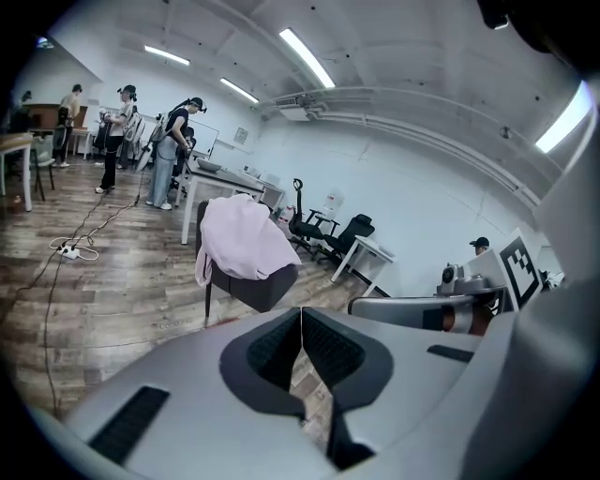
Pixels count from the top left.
From the camera, how far is the garment at pixel column 242, row 239? Roughly is fine.
1 foot

Estimate depth: the point at column 401, row 165. Roughly is fine.
7 feet

I want to know how far the point at column 321, row 148 is from the camera. Roughly is fine.
10 feet

